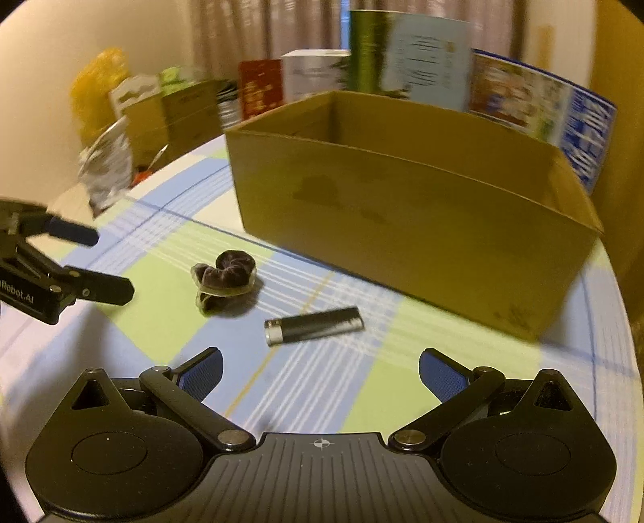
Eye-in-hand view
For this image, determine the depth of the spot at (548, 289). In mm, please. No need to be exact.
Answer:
184
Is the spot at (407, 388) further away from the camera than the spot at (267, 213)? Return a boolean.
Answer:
False
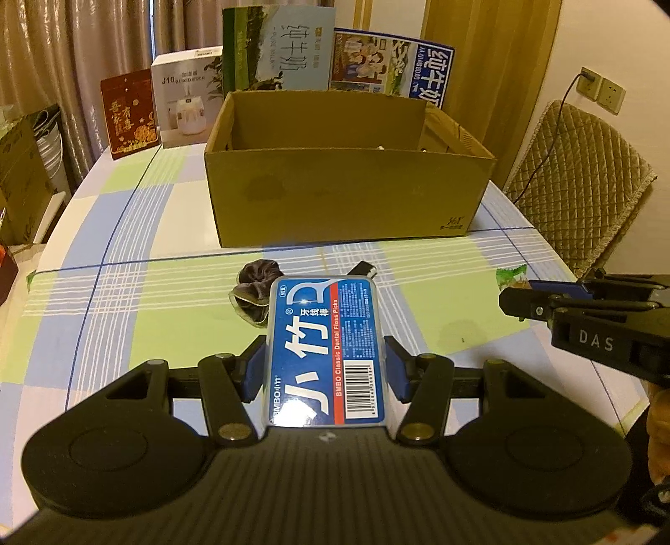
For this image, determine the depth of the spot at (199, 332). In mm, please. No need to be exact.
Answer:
286
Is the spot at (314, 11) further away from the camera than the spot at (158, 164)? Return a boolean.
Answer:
False
